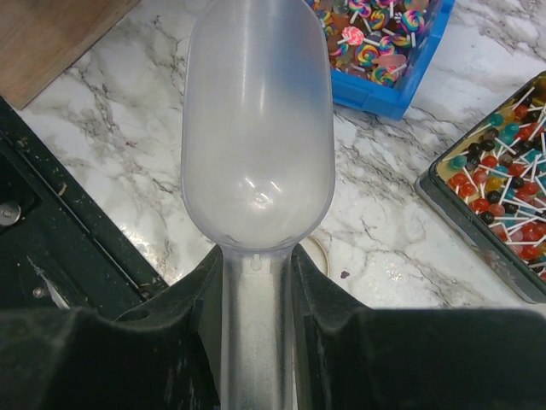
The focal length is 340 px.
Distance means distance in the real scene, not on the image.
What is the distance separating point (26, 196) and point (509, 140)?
0.548 meters

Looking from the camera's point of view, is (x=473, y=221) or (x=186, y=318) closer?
(x=186, y=318)

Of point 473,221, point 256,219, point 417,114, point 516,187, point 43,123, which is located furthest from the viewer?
point 43,123

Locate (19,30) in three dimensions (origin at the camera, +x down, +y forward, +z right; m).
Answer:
(-0.233, 0.437, -0.338)

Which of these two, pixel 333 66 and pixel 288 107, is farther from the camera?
pixel 333 66

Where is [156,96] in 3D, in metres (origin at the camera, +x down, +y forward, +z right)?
(-0.139, 0.415, -0.148)

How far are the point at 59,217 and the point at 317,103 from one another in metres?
0.378

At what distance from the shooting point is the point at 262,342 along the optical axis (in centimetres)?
11.8

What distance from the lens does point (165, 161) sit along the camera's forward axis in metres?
0.393

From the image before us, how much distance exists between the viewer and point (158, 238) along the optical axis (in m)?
0.371

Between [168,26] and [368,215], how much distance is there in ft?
1.169

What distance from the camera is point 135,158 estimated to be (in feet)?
1.301

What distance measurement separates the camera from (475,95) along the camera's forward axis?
0.388 metres

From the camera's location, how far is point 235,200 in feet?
0.383

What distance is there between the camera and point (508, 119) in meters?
0.363

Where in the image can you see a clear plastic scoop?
(257, 128)

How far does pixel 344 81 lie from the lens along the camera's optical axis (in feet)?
1.121

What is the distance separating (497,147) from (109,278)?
1.475 feet
